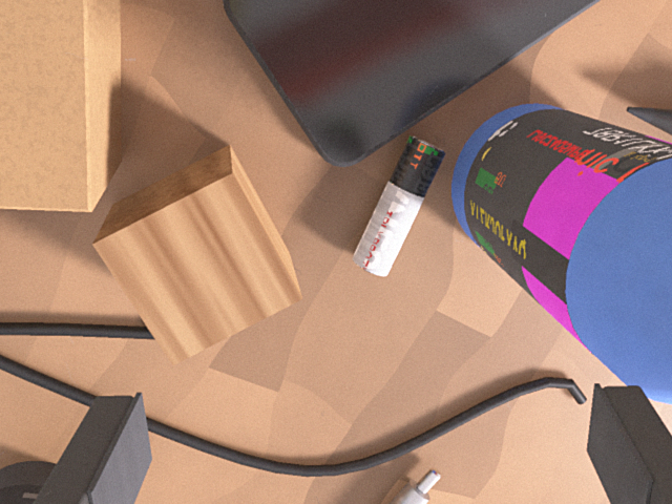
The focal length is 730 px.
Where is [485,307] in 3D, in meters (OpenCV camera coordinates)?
(0.060, 0.022, 0.292)

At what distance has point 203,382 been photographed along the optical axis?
284 mm

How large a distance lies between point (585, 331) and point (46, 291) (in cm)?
18.4

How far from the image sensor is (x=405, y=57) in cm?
24.7

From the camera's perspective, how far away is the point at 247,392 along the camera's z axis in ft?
0.945

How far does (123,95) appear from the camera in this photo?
24.6 centimetres

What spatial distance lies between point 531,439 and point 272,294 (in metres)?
0.153

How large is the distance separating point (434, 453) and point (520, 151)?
0.472ft

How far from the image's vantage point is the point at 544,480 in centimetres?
32.5

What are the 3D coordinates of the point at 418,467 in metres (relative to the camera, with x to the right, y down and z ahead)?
(0.035, 0.092, 0.312)

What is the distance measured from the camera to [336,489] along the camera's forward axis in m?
0.309

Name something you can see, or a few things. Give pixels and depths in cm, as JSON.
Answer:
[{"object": "bottle", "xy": [649, 255], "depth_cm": 15.8}, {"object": "cube", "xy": [198, 255], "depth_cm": 22.0}, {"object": "battery", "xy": [398, 206], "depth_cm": 25.8}]

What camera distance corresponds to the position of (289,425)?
29.6 centimetres

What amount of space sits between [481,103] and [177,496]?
7.66 inches

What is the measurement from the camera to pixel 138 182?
10.07 inches
